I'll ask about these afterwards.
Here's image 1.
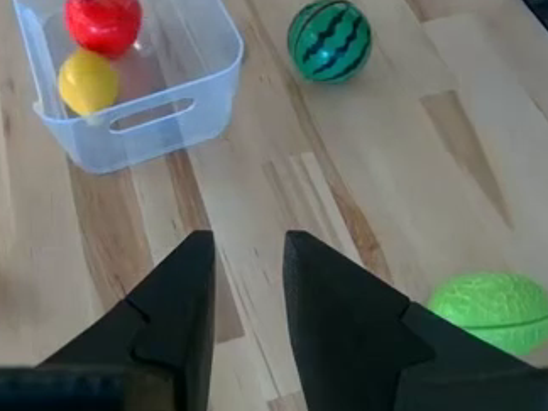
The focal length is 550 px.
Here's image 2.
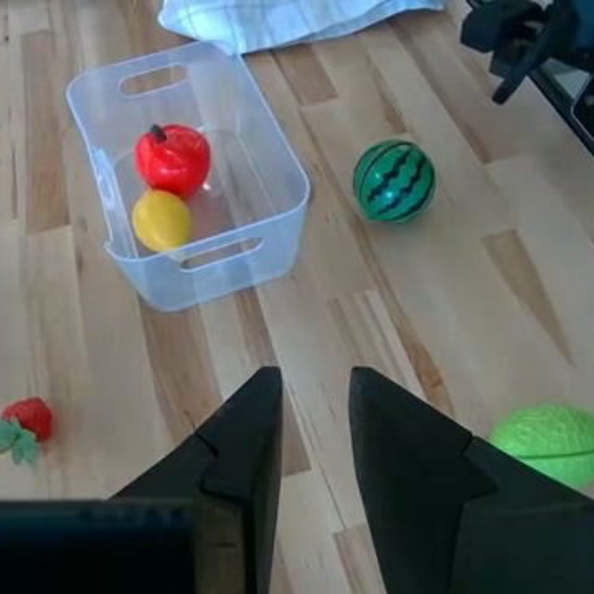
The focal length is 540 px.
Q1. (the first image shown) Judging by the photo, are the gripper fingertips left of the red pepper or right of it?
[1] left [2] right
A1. [2]

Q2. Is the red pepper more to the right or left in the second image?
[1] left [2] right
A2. [1]

